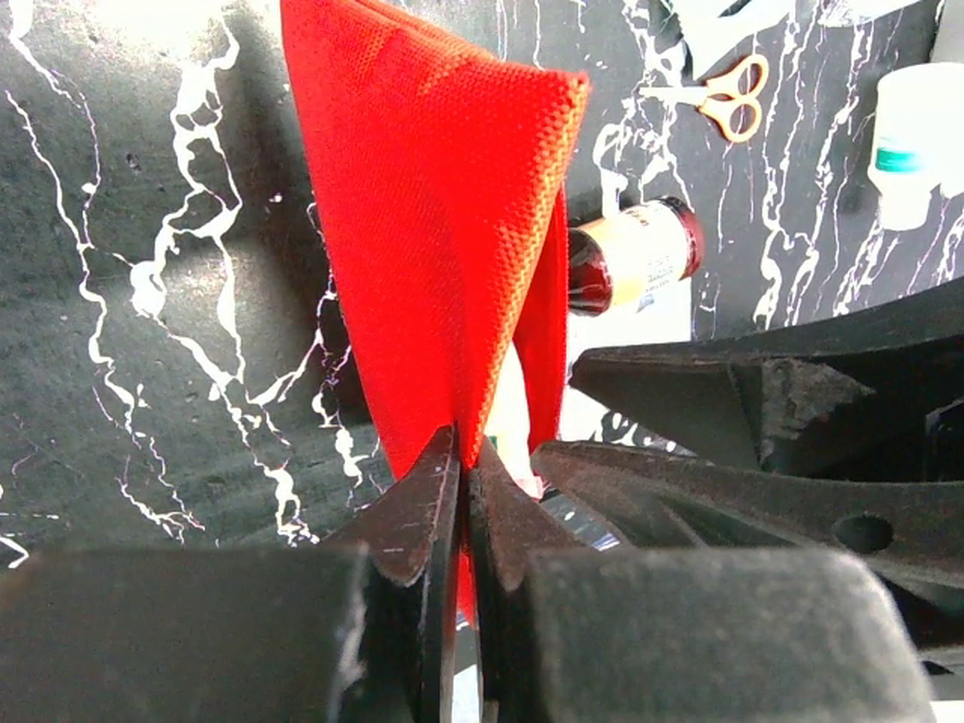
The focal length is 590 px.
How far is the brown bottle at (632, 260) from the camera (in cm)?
28.2
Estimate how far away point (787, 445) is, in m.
0.162
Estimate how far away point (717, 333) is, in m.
0.400
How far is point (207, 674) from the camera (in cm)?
3.0
